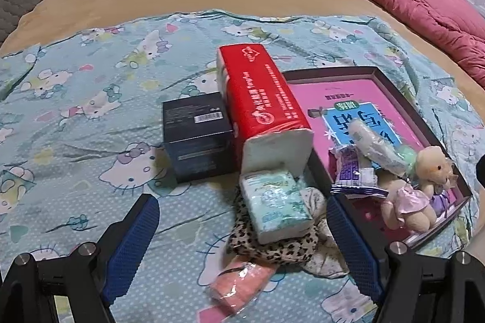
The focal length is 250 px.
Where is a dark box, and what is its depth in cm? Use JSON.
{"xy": [198, 138], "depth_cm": 25.5}
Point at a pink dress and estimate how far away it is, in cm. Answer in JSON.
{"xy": [405, 209], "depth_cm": 21.3}
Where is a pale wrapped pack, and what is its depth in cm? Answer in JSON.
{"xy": [378, 146], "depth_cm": 22.9}
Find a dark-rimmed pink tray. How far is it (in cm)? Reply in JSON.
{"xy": [378, 82], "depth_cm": 43.0}
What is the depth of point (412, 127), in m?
0.366
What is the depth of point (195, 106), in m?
0.288
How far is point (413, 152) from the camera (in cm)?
28.1
